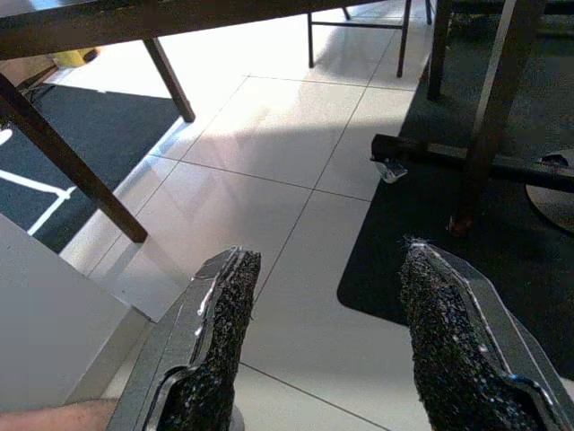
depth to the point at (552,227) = 86.9 centimetres
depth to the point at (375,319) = 82.9 centimetres
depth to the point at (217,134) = 131.5 centimetres
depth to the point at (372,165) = 109.3 centimetres
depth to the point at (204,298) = 8.0 centimetres
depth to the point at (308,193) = 108.4 centimetres
